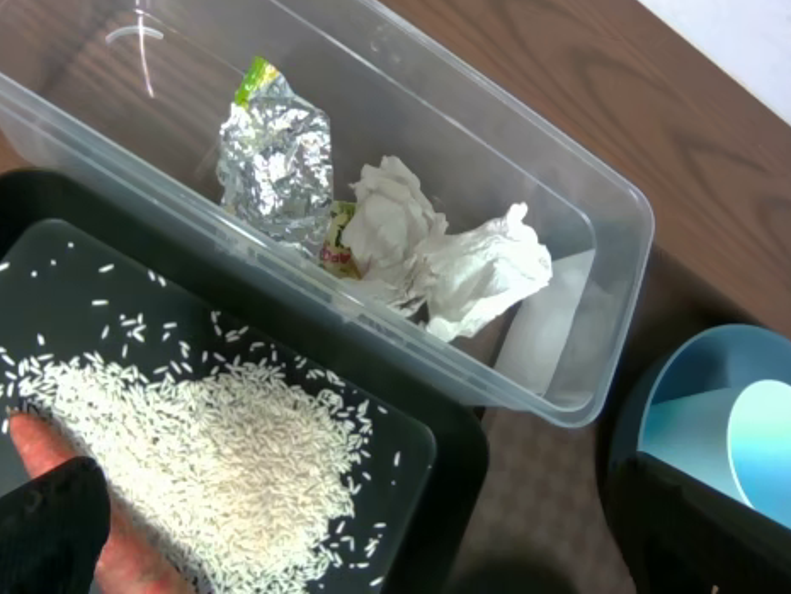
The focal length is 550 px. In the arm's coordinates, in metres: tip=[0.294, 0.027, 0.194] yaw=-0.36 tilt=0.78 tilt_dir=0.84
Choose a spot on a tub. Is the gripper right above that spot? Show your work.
Tub: pixel (606, 288)
Going straight down, the gripper lands at: (217, 451)
Offset right in the picture ≈ 0.179 m
Offset up in the picture ≈ 0.083 m
Picture right, in the arm's axes = (cos(yaw), sin(yaw)) = (cos(-0.36), sin(-0.36)) = (0.936, -0.352)
Picture up, in the arm's axes = (-sin(yaw), cos(yaw)) = (0.352, 0.936)
Move = offset right * picture right + offset up * picture up = 0.179 * (0.936, -0.352) + 0.083 * (0.352, 0.936) = (0.197, 0.015) m
New position = tip + move = (0.294, 0.027) + (0.197, 0.015) = (0.491, 0.042) m
Distance to move = sqrt(0.197^2 + 0.015^2) = 0.198 m
Lined up (within 0.02 m)? 0.198 >= 0.02, so no
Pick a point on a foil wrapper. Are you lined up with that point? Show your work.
Foil wrapper: pixel (274, 152)
Going straight down, the gripper lands at: (217, 451)
Offset right in the picture ≈ 0.015 m
Offset up in the picture ≈ 0.151 m
Picture right, in the arm's axes = (cos(yaw), sin(yaw)) = (cos(-0.36), sin(-0.36)) = (0.936, -0.352)
Picture up, in the arm's axes = (-sin(yaw), cos(yaw)) = (0.352, 0.936)
Move = offset right * picture right + offset up * picture up = 0.015 * (0.936, -0.352) + 0.151 * (0.352, 0.936) = (0.067, 0.136) m
New position = tip + move = (0.294, 0.027) + (0.067, 0.136) = (0.361, 0.163) m
Distance to move = sqrt(0.067^2 + 0.136^2) = 0.152 m
Lined up (within 0.02 m)? 0.152 >= 0.02, so no
